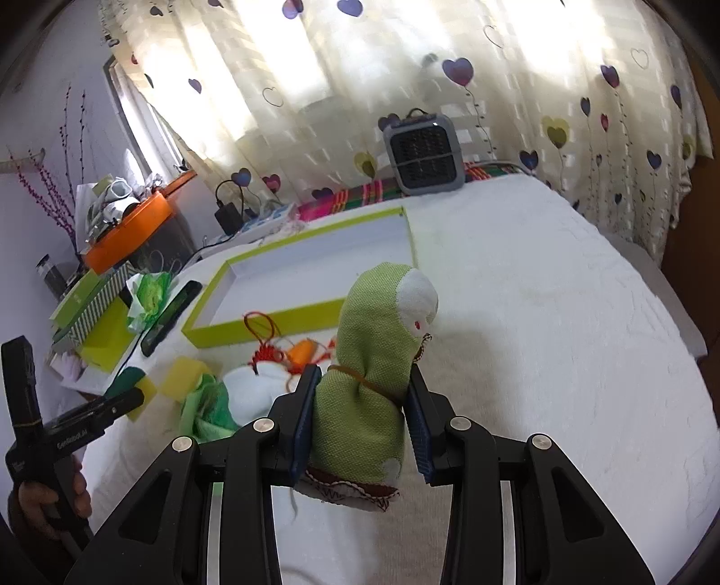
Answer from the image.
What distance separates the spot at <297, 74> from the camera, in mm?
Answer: It's 408 millimetres away.
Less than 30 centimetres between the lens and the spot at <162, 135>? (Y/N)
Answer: N.
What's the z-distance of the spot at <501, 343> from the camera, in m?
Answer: Approximately 0.184 metres.
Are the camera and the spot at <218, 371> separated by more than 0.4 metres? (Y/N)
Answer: N.
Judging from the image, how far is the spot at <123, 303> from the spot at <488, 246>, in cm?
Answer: approx 66.9 centimetres
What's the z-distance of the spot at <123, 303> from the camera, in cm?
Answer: Roughly 43.9 centimetres from the viewpoint.
